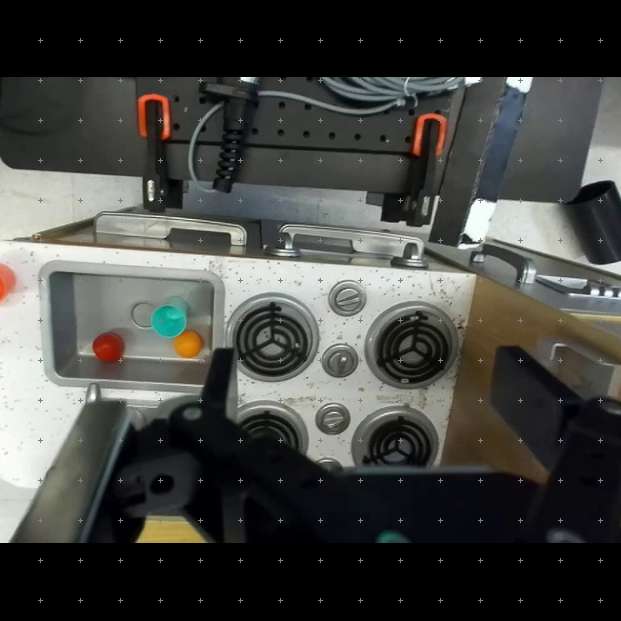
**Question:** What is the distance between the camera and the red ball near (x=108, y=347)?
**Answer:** About 68.8 centimeters.

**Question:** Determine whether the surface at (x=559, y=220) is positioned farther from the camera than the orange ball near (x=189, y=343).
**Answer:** Yes.

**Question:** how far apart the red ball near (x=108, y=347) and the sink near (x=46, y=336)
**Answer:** About 8.5 centimeters.

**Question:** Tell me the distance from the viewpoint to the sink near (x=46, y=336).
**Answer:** About 64.2 centimeters.

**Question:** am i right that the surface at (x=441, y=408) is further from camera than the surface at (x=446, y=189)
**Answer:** Yes.

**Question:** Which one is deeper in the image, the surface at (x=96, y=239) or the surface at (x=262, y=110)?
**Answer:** The surface at (x=96, y=239).

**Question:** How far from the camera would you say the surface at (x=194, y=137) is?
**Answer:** About 45.0 centimeters.

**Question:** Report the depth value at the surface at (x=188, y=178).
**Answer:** About 46.7 centimeters.

